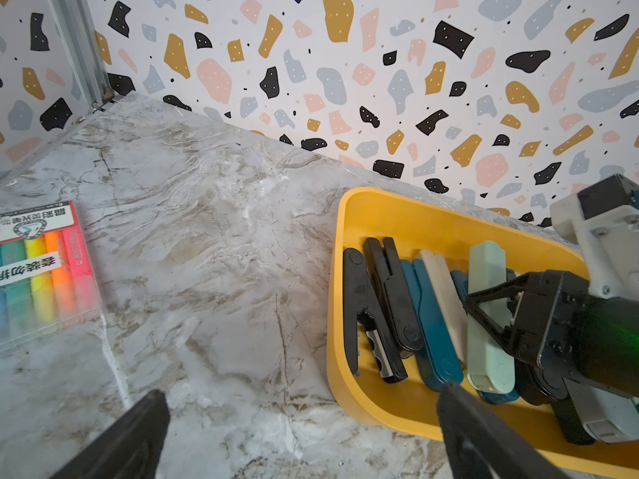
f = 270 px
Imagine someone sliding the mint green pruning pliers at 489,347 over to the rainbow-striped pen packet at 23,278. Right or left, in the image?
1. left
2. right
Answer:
1
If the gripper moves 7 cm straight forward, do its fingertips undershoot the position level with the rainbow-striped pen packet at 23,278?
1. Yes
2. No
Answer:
1
